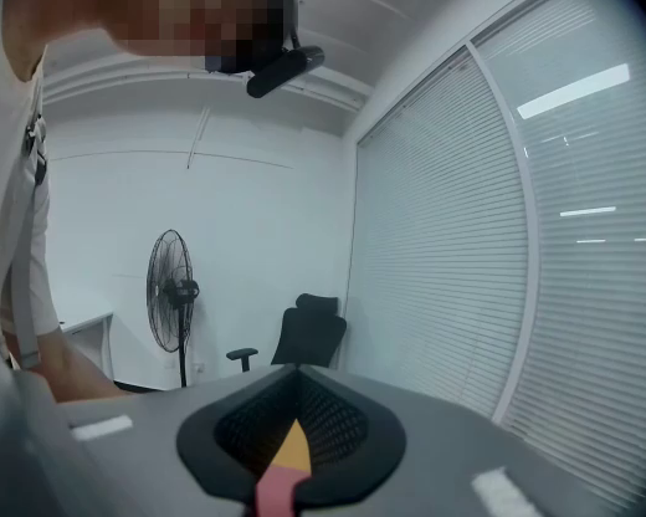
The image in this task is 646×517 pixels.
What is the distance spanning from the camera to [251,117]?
1.484 metres

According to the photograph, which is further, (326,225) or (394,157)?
(326,225)

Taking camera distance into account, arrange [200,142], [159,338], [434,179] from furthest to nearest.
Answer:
[200,142] → [159,338] → [434,179]

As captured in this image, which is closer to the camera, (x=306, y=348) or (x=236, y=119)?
(x=306, y=348)

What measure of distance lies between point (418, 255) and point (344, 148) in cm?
133.9

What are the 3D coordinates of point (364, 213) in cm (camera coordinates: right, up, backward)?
(30.0, 32.5, -133.9)

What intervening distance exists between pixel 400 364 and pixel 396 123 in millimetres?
1392

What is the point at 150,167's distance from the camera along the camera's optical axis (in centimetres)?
114.8

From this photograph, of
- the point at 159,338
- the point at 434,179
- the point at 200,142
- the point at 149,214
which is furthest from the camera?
the point at 200,142

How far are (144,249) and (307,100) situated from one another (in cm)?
214.1

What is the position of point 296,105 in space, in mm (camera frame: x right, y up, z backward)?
(-227, 1592, -1649)

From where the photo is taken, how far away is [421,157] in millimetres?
874

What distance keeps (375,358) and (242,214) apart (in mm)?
1414

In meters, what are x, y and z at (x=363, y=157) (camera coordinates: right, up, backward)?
(0.331, 0.801, -1.411)

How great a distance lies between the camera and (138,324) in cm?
104.6

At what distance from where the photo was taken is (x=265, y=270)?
145.9 centimetres

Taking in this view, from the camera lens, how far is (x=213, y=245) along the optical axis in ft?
4.352

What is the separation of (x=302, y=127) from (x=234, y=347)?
2123mm

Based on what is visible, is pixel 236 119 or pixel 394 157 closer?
pixel 394 157

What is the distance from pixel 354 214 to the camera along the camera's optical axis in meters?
1.463

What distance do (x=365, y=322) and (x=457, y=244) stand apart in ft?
2.345

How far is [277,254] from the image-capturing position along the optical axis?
1502 millimetres

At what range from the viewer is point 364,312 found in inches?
46.91
